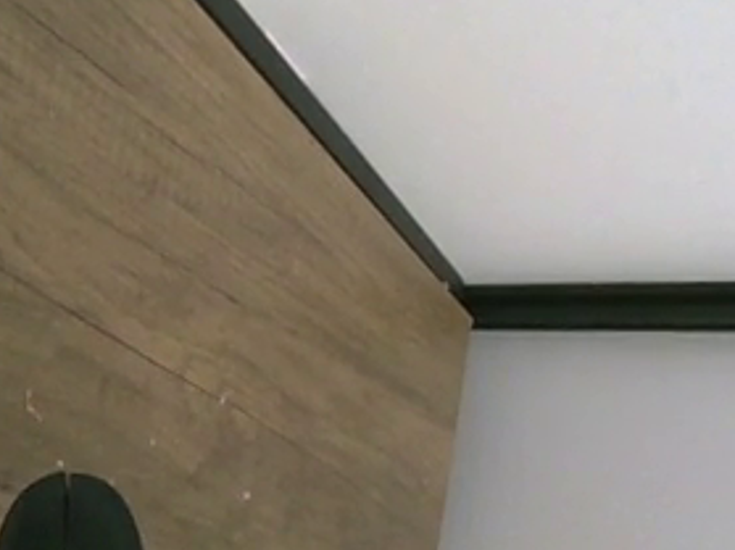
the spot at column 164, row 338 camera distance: 45.9 cm.
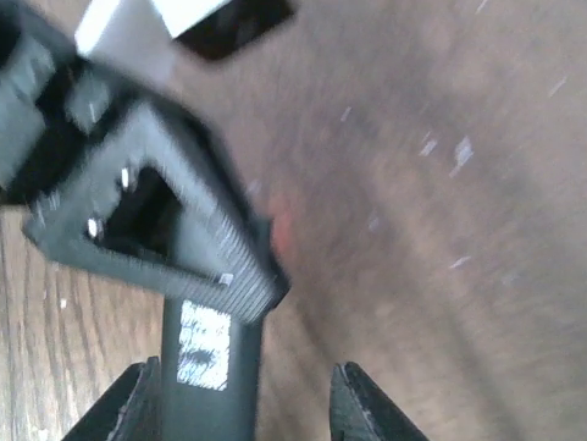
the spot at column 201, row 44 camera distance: 16.9 cm.
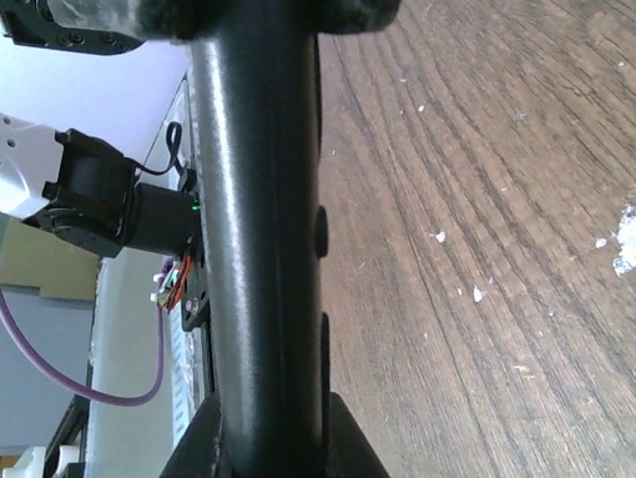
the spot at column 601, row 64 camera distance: 16.9 cm.
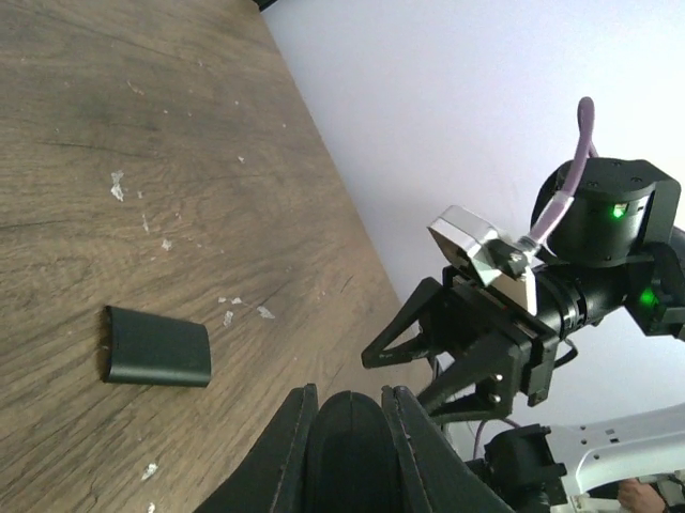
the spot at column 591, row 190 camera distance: 26.9 cm.
